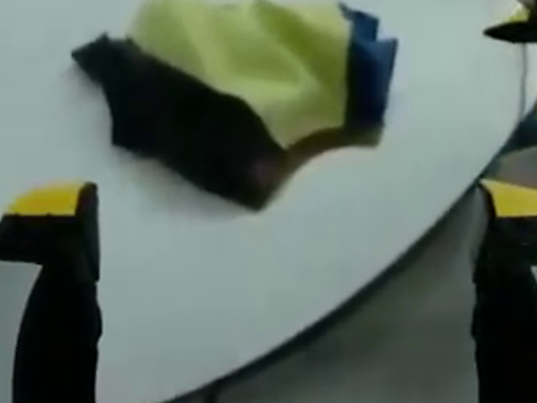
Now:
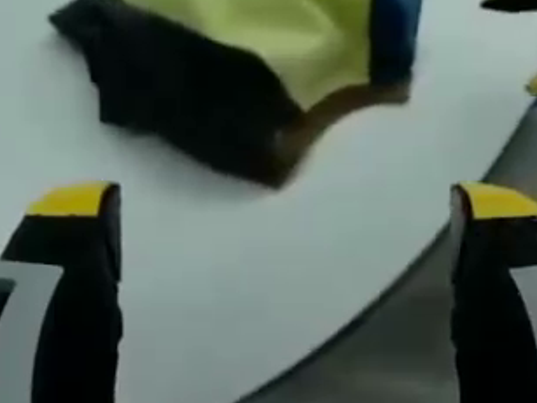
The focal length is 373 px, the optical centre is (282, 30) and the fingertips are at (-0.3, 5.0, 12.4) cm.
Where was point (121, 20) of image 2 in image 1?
[136, 65]
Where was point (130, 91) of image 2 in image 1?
[138, 122]
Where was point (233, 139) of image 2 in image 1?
[221, 167]
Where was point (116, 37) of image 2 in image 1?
[132, 80]
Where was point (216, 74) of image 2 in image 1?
[210, 114]
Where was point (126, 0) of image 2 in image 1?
[140, 47]
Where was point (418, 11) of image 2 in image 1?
[391, 67]
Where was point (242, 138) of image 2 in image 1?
[229, 167]
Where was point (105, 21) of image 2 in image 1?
[124, 66]
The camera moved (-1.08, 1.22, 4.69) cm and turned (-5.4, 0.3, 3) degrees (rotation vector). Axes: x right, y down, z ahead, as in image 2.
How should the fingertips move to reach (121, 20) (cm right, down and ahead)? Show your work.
In image 1: (136, 65)
Lens distortion: too large to triangulate
Depth by eye ~ 19.4 cm
Right of the camera ~ -9.0 cm
Down from the camera ~ -0.6 cm
From the fingertips = (right, down, depth) - fingertips = (-9.0, -0.6, 19.4) - (-0.3, 5.0, 12.4) = (-8.7, -5.6, 7.0) cm
Between the fingers? no
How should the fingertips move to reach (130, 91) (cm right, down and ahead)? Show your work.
In image 1: (138, 122)
Lens distortion: too large to triangulate
Depth by eye ~ 20.3 cm
Right of the camera ~ -8.9 cm
Down from the camera ~ 3.6 cm
From the fingertips = (right, down, depth) - fingertips = (-8.9, 3.6, 20.3) - (-0.3, 5.0, 12.4) = (-8.6, -1.4, 7.9) cm
Between the fingers? no
